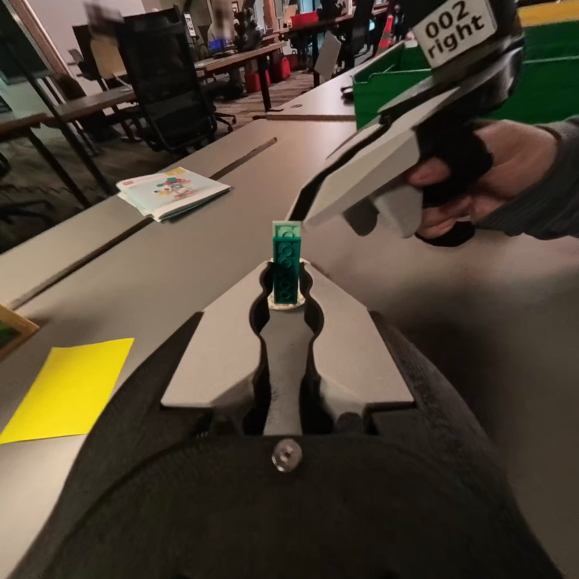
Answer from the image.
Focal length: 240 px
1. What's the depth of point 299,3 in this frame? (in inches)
About 189.4 inches from the camera.
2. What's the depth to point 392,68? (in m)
Point 392,68 sits about 0.458 metres away.
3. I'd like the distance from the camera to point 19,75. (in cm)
Approximately 125.8 centimetres.
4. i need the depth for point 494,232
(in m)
Around 0.243 metres.
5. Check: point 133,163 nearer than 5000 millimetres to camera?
yes
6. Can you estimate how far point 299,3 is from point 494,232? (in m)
Straight line: 7.228 metres.
